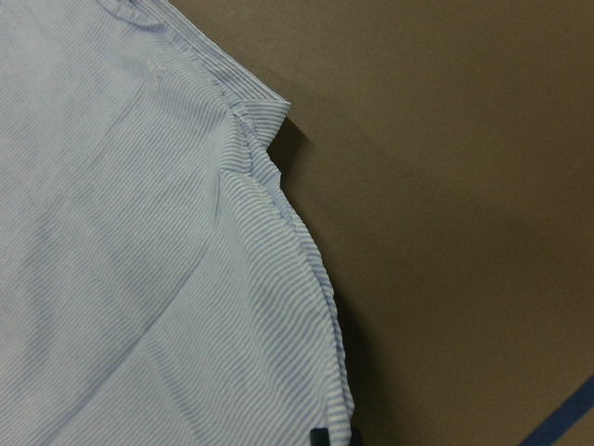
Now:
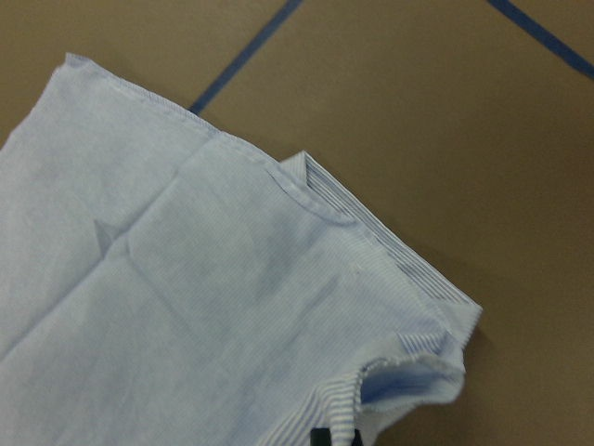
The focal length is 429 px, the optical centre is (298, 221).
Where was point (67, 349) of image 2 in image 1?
out of view
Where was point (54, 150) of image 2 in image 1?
out of view
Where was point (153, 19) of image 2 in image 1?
out of view
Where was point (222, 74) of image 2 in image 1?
out of view
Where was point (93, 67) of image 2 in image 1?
out of view
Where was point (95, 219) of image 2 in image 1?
out of view
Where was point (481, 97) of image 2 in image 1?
out of view
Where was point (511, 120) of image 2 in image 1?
out of view
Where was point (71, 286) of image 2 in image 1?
out of view
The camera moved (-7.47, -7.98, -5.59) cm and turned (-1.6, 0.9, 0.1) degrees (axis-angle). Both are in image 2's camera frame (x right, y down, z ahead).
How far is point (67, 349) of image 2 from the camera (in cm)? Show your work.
Same point in image 1: out of view, so can't triangulate
Depth by eye ≈ 34.2 cm
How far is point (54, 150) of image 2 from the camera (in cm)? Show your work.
Same point in image 1: out of view, so can't triangulate
Depth by eye ≈ 35.8 cm
